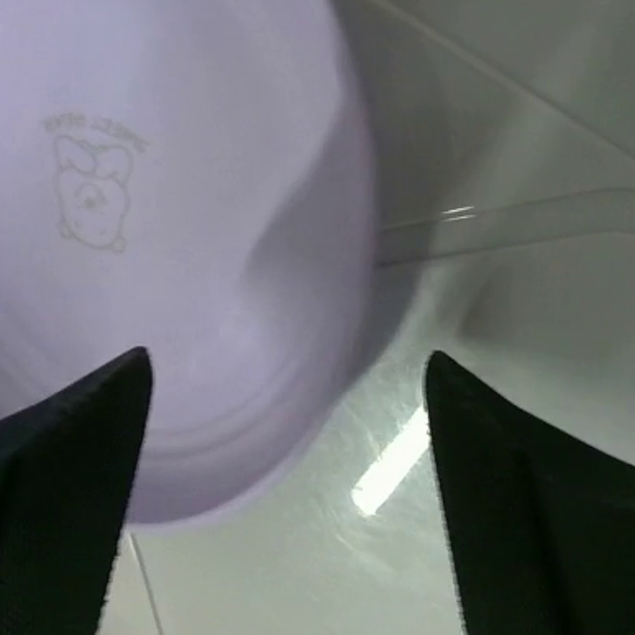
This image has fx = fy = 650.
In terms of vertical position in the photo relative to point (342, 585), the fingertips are further up.
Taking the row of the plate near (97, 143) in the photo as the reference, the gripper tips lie below it.
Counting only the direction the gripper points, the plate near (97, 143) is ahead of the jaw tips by 76 mm.
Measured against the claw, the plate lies left.
